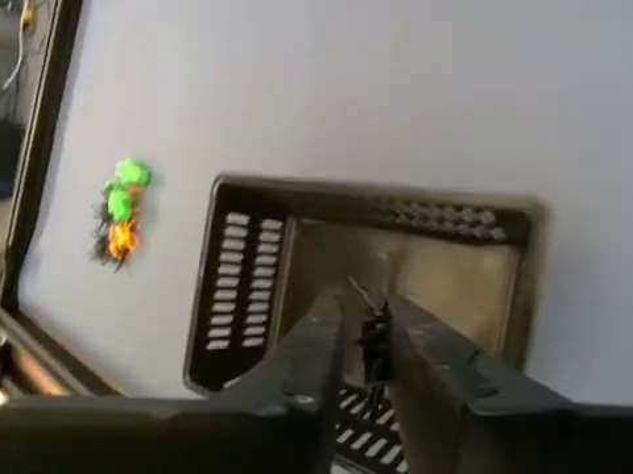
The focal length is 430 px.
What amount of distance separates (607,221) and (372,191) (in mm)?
93

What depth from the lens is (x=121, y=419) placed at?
35mm

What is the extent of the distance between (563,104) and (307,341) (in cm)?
16.5

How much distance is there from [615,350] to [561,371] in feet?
0.068

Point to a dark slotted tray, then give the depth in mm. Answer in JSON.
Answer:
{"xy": [239, 263], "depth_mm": 229}

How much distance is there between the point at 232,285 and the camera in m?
0.228

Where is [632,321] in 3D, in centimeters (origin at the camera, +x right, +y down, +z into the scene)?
(11.9, 3.2, 16.1)

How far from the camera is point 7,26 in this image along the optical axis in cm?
285.9

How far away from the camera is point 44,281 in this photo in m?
0.415

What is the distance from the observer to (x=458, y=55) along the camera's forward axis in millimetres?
206

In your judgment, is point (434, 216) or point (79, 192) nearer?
point (434, 216)

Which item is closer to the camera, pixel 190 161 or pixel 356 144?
pixel 356 144

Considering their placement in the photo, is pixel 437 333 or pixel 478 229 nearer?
pixel 437 333

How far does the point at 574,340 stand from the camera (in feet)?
0.559

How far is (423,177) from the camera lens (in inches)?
8.29

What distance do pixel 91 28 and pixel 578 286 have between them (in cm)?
45.4

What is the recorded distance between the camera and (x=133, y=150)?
0.348 metres

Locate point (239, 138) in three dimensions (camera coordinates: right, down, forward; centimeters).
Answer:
(-5.1, -6.5, 28.3)

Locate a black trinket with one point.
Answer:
(375, 337)
